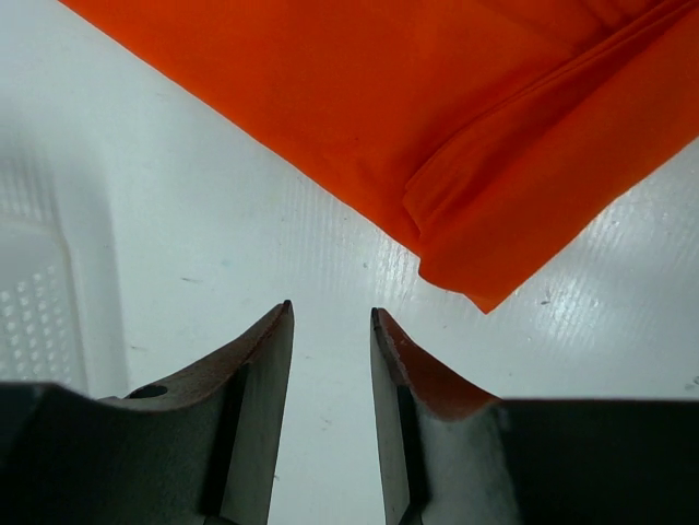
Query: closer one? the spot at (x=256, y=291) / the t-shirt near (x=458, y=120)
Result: t-shirt near (x=458, y=120)
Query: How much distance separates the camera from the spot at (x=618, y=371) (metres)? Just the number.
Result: 0.224
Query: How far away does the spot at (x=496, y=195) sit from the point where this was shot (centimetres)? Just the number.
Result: 20.1
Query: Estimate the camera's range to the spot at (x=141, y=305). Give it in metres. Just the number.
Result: 0.309
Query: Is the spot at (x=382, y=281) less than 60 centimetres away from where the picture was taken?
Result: yes
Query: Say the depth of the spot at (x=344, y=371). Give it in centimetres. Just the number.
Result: 27.6
